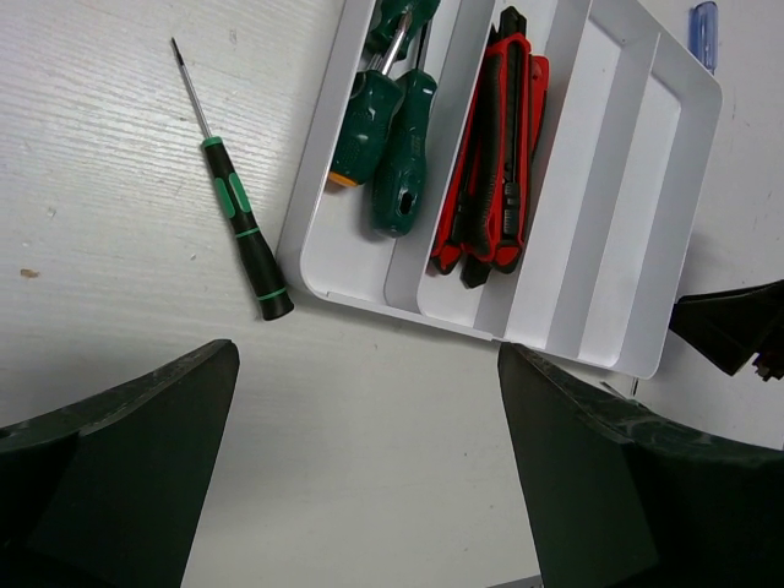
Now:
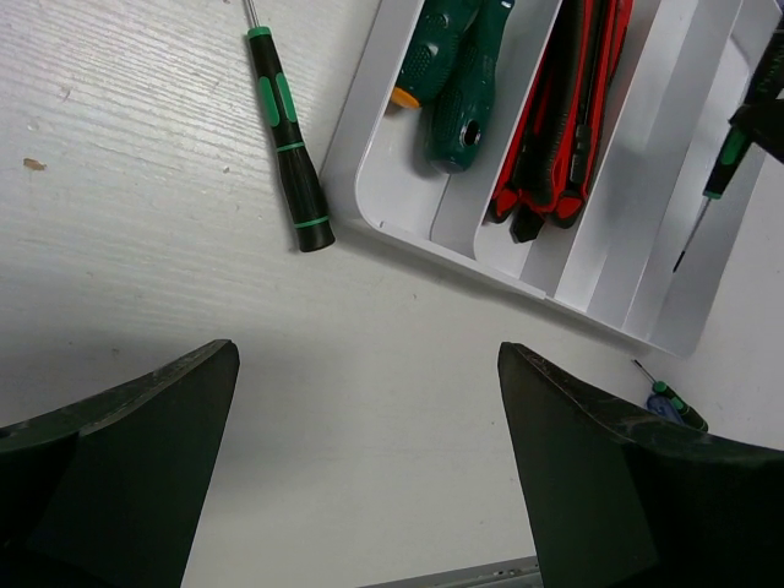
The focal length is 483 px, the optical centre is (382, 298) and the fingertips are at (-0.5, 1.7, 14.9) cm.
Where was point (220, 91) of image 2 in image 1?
[183, 193]
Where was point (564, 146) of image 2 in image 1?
[495, 203]
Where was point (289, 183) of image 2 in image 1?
[249, 263]
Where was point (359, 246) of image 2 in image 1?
[319, 308]
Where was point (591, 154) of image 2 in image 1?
[522, 207]
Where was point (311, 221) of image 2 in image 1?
[271, 293]
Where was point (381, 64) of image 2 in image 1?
[318, 154]
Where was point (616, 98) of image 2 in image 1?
[542, 156]
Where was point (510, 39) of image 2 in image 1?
[437, 116]
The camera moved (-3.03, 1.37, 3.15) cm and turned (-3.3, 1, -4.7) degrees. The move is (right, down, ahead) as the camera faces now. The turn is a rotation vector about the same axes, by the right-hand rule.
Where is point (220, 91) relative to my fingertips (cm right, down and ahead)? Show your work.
Same point in image 1: (183, 193)
Lens distortion: small
Without the rotation = (183, 193) rotated by (3.3, -1, 4.7) degrees = (181, 146)
Disparity in y = 146 − 91 = 55 px
Pixels from centre = 146 − 298 = -152 px
Depth = (focal length × move down − pixels from centre × move ahead) ÷ disparity = (483 × 1.37 − (-152) × 3.15) ÷ 55 = (661.71 − (-478.8)) ÷ 55 = 1140.51 ÷ 55 = 20.7 cm
Right of the camera = (x − centre x) × depth ÷ focal length = (220 − 382) × 20.7 ÷ 483 = -6.9 cm
Down from the camera = (y − centre y) × depth ÷ focal length = (91 − 298) × 20.7 ÷ 483 = -8.9 cm
From the fingertips = (right, down, depth) − fingertips = (-6.9, -8.9, 20.7) − (-0.5, 1.7, 14.9) = (-6.4, -10.6, 5.8) cm
Between the fingers? no
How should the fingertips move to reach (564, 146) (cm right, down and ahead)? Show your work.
Same point in image 1: (495, 203)
Lens distortion: small
Without the rotation = (495, 203) rotated by (3.3, -1, 4.7) degrees = (496, 184)
Disparity in x = 496 − 564 = -68 px
Pixels from centre = 496 − 382 = 114 px
Depth = (focal length × move right − pixels from centre × move ahead) ÷ disparity = (483 × (-3.03) − 114 × 3.15) ÷ (-68) = (-1463.49 − 359.1) ÷ (-68) = -1822.59 ÷ (-68) = 26.8 cm
Right of the camera = (x − centre x) × depth ÷ focal length = (564 − 382) × 26.8 ÷ 483 = 10.1 cm
Down from the camera = (y − centre y) × depth ÷ focal length = (146 − 298) × 26.8 ÷ 483 = -8.4 cm
From the fingertips = (right, down, depth) − fingertips = (10.1, -8.4, 26.8) − (-0.5, 1.7, 14.9) = (10.6, -10.1, 11.9) cm
Between the fingers? no
